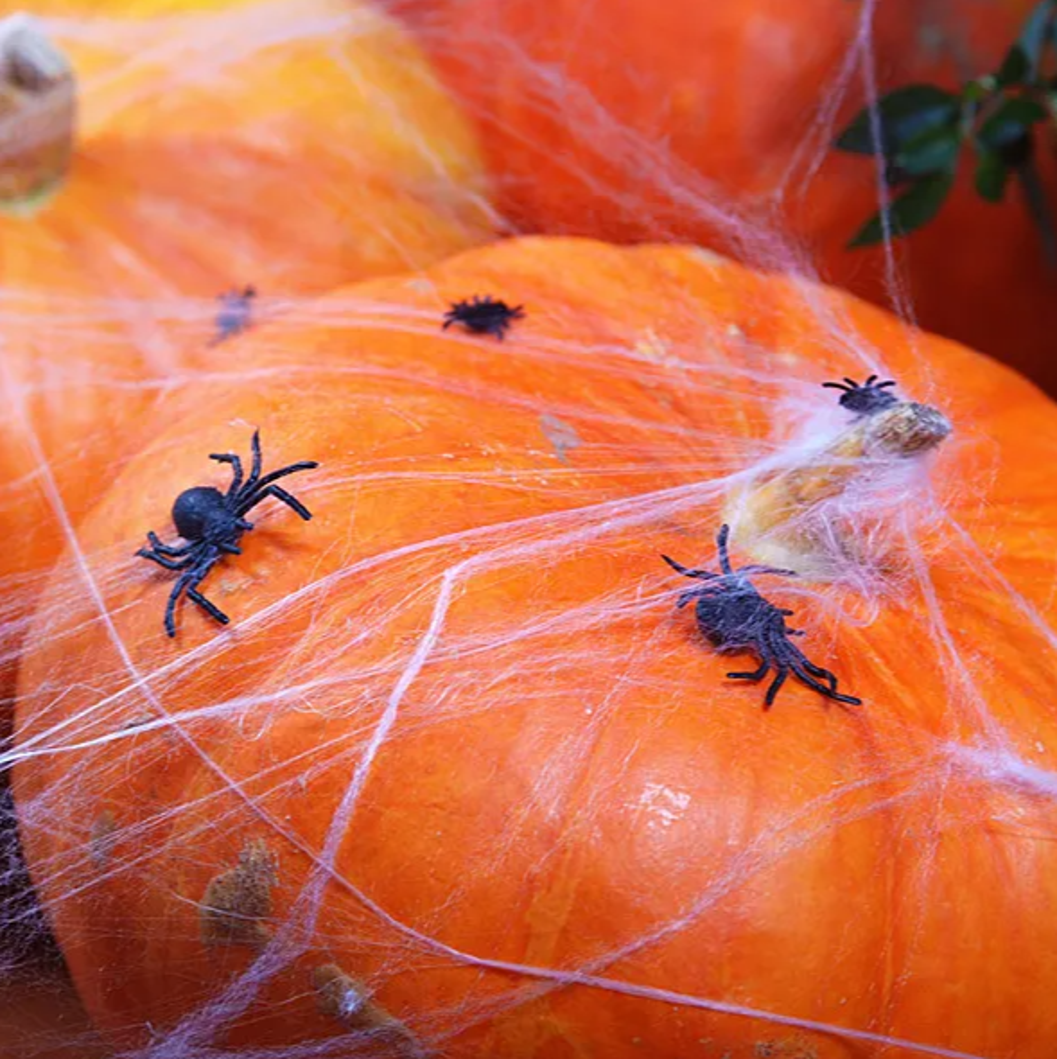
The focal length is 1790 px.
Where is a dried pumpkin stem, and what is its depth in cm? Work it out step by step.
Location: (824, 480)
Edges: (743, 551), (934, 408)
Apparent span = sqrt((934 - 743)^2 + (551 - 408)^2) = 239 px
True span: about 5.1 cm
Depth = focal length * true span / apparent span = 1790 * 5.1 / 239 = 38.2 cm
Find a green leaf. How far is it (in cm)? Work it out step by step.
Location: (901, 119)
Edges: (837, 146), (955, 96)
Apparent span = sqrt((955 - 837)^2 + (146 - 96)^2) = 128 px
True span: about 3.8 cm
Depth = focal length * true span / apparent span = 1790 * 3.8 / 128 = 53.1 cm
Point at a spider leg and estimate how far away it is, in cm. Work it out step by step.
Location: (277, 476)
Edges: (239, 498), (314, 460)
Apparent span = sqrt((314 - 239)^2 + (498 - 460)^2) = 84 px
True span: about 1.7 cm
Depth = focal length * true span / apparent span = 1790 * 1.7 / 84 = 36.2 cm
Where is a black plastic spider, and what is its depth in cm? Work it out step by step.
Location: (216, 526)
Edges: (165, 630), (302, 460)
Apparent span = sqrt((302 - 165)^2 + (630 - 460)^2) = 218 px
True span: about 4.4 cm
Depth = focal length * true span / apparent span = 1790 * 4.4 / 218 = 36.1 cm
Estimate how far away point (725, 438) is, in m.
0.416
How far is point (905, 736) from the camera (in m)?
0.353
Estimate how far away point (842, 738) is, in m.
0.349
